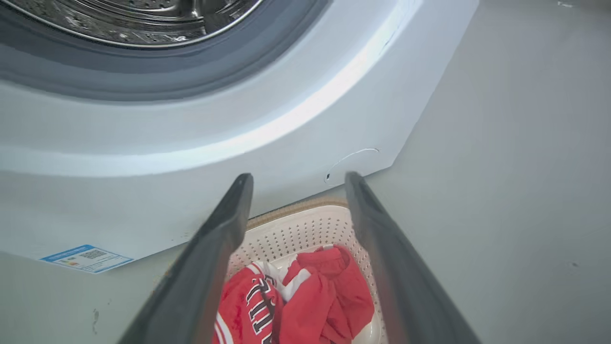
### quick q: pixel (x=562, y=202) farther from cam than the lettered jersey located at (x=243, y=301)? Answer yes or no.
yes

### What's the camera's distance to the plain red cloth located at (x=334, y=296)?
Roughly 31.4 centimetres from the viewpoint.

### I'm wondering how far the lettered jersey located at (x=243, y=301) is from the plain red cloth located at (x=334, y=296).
It comes to 12.2 centimetres.

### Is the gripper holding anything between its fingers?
No, it's empty.

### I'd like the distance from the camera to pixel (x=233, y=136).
I'd say 28.2 centimetres.

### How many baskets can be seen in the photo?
There is one basket.

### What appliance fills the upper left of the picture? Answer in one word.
Washer

